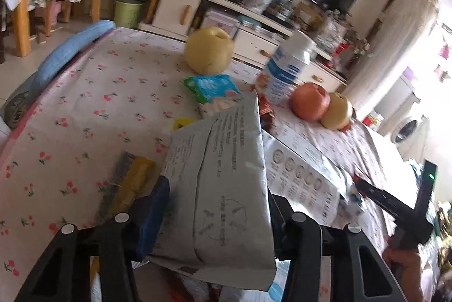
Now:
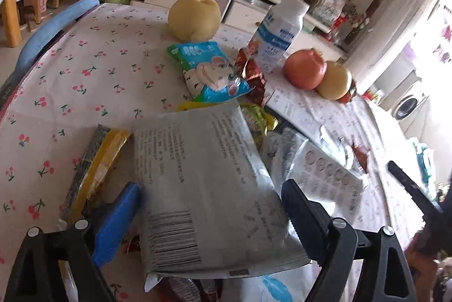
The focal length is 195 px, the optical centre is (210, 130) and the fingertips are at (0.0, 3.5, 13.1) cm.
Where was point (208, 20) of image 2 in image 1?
[223, 55]
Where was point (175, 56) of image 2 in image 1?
[191, 88]
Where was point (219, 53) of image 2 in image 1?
[232, 87]
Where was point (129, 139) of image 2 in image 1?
[152, 167]
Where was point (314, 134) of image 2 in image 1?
[317, 163]
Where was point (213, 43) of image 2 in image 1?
[226, 77]
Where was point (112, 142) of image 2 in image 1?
[138, 170]
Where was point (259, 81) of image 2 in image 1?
[268, 115]
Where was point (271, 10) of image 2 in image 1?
[280, 46]
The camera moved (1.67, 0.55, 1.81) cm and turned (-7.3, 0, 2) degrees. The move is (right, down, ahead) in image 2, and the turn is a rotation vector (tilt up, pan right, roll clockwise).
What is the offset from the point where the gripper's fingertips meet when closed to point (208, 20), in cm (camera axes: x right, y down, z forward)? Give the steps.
Match in image 1: (223, 55)
Lens distortion: too large to triangulate
Depth ≈ 24.2 cm
Right of the camera ≈ -0.3 cm
Down from the camera ≈ -15.4 cm
Offset = (right, down, depth) - fingertips = (-0.3, -15.4, 24.2) - (0.0, 3.5, 13.1) = (-0.3, -18.9, 11.1) cm
If I closed now, would that point be between the fingertips? no
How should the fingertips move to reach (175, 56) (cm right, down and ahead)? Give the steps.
Match in image 1: (191, 88)
Lens distortion: too large to triangulate
Depth ≈ 23.0 cm
Right of the camera ≈ -4.5 cm
Down from the camera ≈ -9.4 cm
Offset = (right, down, depth) - fingertips = (-4.5, -9.4, 23.0) - (0.0, 3.5, 13.1) = (-4.5, -12.9, 9.9) cm
If I closed now, would that point be between the fingertips? no
